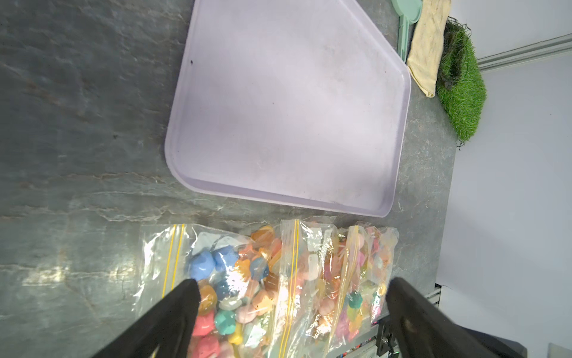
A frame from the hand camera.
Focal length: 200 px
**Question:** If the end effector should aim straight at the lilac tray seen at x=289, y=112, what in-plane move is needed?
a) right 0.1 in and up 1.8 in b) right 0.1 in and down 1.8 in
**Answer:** a) right 0.1 in and up 1.8 in

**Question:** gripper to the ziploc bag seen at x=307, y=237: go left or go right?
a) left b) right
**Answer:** b) right

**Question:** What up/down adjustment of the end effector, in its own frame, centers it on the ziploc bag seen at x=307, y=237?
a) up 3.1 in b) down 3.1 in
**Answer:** b) down 3.1 in

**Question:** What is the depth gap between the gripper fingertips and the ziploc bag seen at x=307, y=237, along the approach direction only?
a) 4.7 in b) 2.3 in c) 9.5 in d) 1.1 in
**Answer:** a) 4.7 in

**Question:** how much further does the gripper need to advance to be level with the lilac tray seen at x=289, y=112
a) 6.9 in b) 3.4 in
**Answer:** a) 6.9 in

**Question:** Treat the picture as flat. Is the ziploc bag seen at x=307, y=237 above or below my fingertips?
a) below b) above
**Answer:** b) above

